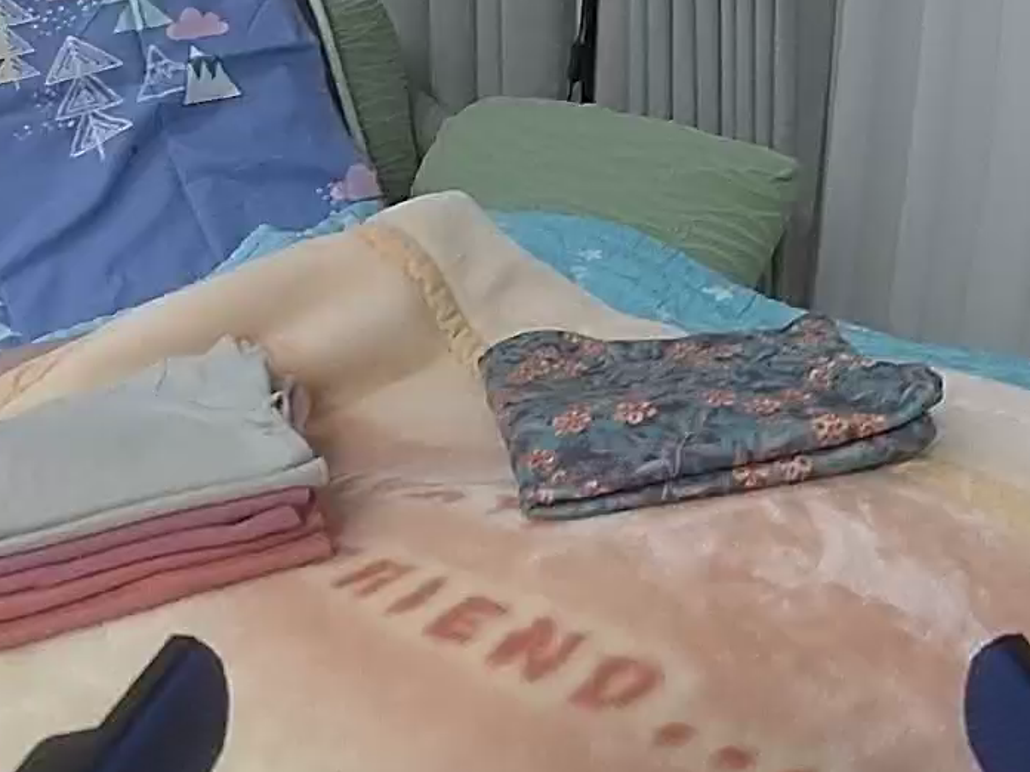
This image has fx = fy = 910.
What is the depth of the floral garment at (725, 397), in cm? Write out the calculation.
True size ≈ 22.0 cm
Edge pixels: (503, 432), (927, 366)
Size in the image = √((927 - 503)² + (432 - 366)²) = 429 px
Distance = focal length × true size / size in the image = 910 × 22.0 / 429 = 46.7 cm
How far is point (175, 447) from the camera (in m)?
0.41
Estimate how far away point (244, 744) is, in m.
0.28
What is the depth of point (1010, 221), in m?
0.90
